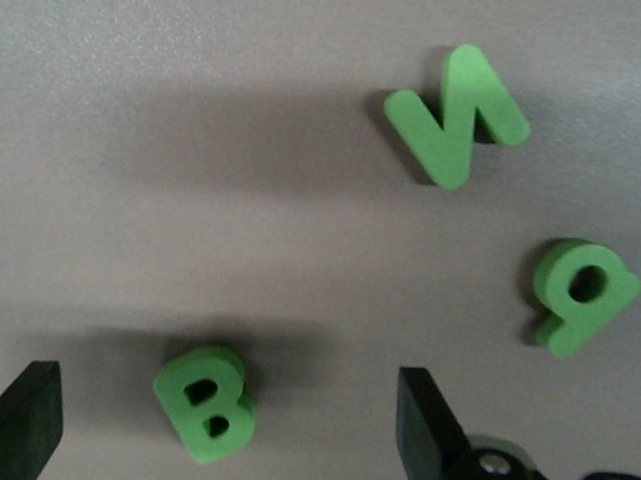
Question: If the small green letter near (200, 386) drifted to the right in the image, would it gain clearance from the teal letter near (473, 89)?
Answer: no

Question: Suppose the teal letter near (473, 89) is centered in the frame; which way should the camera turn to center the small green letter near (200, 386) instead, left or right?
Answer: left

